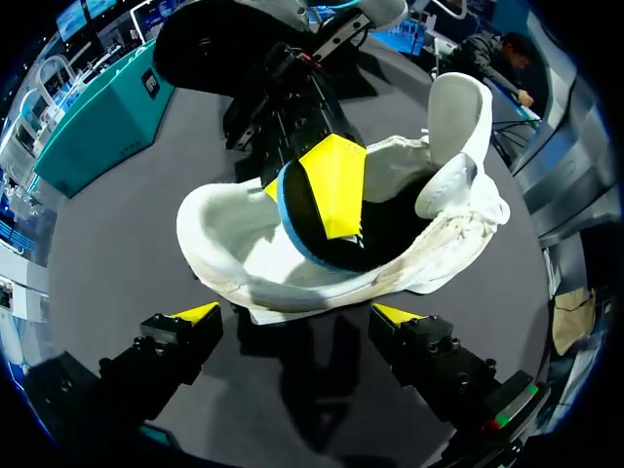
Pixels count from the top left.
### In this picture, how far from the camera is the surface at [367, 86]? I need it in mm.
Approx. 281 mm

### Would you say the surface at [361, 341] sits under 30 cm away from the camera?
Yep

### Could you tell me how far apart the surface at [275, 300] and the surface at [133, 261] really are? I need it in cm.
Approx. 21.2 cm

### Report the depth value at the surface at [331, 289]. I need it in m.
Approx. 0.092 m

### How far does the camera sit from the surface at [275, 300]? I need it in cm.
Approx. 8.5 cm

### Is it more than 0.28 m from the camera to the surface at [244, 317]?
Nope

